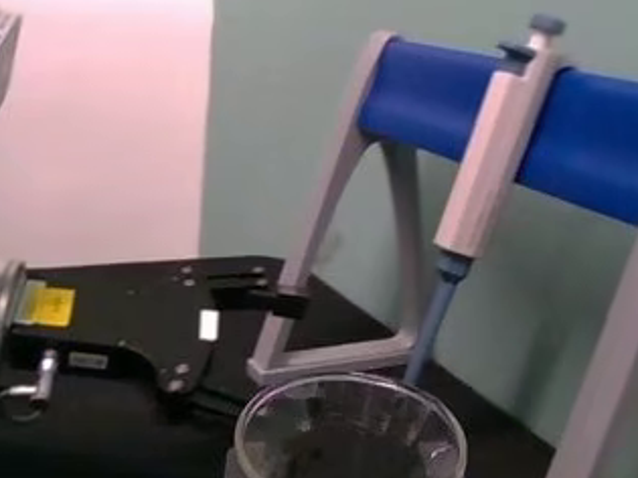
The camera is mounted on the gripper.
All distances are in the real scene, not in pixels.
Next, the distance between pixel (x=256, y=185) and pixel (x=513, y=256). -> 44.6 centimetres.
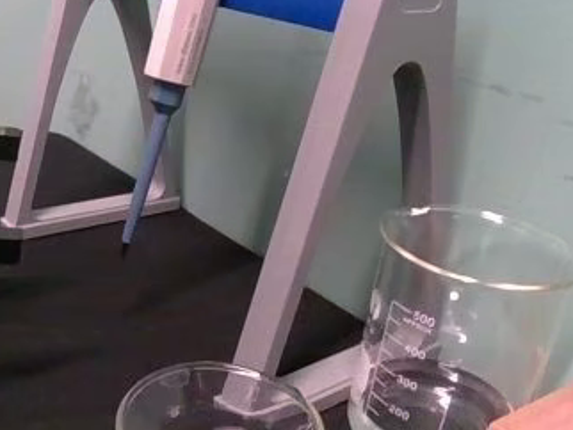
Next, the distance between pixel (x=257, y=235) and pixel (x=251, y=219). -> 1.4 centimetres.
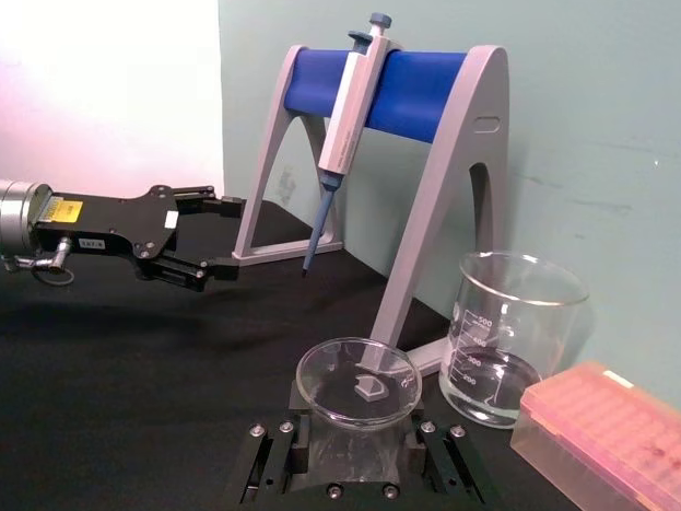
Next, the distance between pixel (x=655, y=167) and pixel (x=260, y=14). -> 70.0 centimetres.
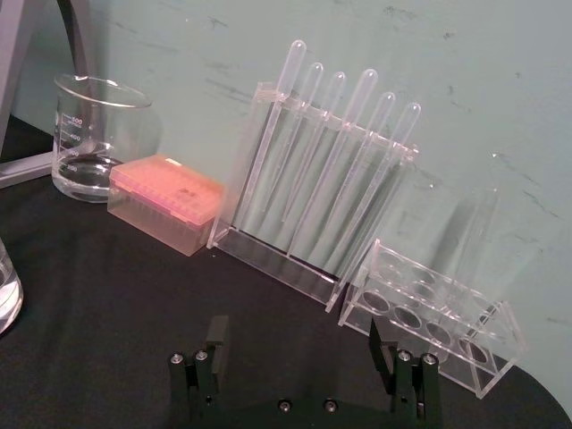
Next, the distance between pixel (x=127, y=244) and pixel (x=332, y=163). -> 22.9 centimetres.
